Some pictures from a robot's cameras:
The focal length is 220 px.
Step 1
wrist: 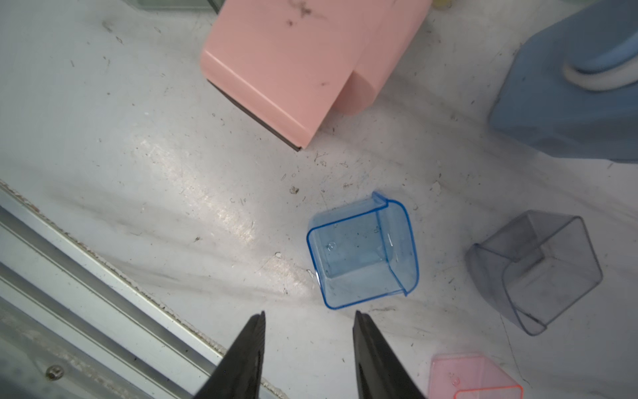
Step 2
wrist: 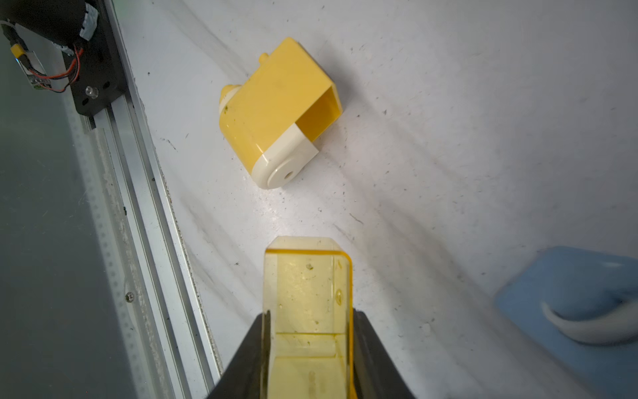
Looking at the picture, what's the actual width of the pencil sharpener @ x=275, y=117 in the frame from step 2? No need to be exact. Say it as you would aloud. Eight centimetres
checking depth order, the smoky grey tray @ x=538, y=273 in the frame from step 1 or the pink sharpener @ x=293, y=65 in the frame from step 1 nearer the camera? The pink sharpener
